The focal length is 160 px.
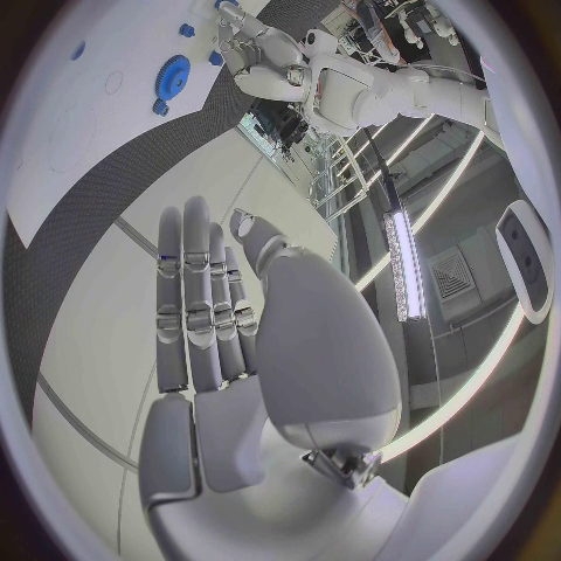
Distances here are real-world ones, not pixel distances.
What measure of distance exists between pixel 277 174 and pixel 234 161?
42.3 cm

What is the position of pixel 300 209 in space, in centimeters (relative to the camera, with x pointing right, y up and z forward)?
(26.5, 58.6, 155.4)

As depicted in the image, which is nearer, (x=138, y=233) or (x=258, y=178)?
(x=138, y=233)

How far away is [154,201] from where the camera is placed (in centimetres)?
94.2

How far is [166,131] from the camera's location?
0.745ft

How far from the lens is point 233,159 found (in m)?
1.208

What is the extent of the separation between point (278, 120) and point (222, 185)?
1068 millimetres

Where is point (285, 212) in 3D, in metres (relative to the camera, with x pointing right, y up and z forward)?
(0.103, 0.538, 1.487)

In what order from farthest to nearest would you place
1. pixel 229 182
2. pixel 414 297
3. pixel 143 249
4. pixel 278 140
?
pixel 278 140 > pixel 229 182 > pixel 143 249 > pixel 414 297

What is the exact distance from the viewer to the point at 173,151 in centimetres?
30.9

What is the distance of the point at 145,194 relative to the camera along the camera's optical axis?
35.06 inches

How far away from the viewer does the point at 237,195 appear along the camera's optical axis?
1273 millimetres

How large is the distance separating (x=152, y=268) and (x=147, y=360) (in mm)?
551

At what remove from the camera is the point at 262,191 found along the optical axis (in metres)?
1.363

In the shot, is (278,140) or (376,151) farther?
(278,140)

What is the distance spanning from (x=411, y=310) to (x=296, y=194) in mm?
1353

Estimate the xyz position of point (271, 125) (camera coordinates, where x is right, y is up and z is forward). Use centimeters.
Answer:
(-4.3, 155.3, 161.5)

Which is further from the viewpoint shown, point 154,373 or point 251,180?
point 251,180

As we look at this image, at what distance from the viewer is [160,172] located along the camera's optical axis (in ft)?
1.030

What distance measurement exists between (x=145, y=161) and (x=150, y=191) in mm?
1032

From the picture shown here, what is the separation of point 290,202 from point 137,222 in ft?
4.443

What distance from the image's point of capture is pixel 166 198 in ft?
3.238

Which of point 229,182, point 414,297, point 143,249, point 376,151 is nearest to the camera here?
point 414,297
